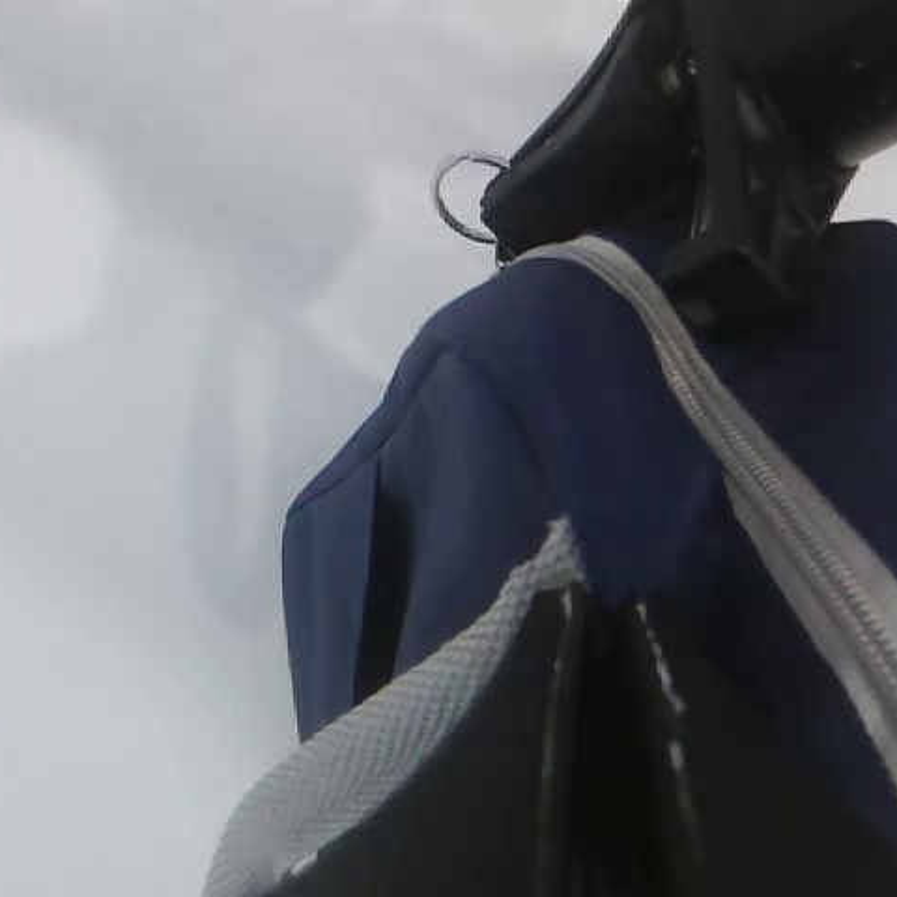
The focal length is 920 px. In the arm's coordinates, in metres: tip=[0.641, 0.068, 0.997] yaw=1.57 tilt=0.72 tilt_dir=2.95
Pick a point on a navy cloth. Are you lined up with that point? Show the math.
Navy cloth: at (531, 412)
Where the gripper would land, going straight down: (607, 689)
Offset right in the image ~ -0.010 m
Offset up in the image ~ 0.038 m
Image right, in the arm's axes = (cos(yaw), sin(yaw)) = (cos(1.57), sin(1.57)) = (0.001, 1.000)
Image up, in the arm's axes = (-sin(yaw), cos(yaw)) = (-1.000, 0.001)
Move = offset right * image right + offset up * image up = -0.010 * (0.001, 1.000) + 0.038 * (-1.000, 0.001) = (-0.038, -0.010) m
Target = tip + move = (0.641, 0.068) + (-0.038, -0.010) = (0.603, 0.058) m
Length of the move = sqrt((-0.038)**2 + (-0.010)**2) = 0.039 m
Lined up (within 0.02 m)? 0.039 >= 0.02, so no
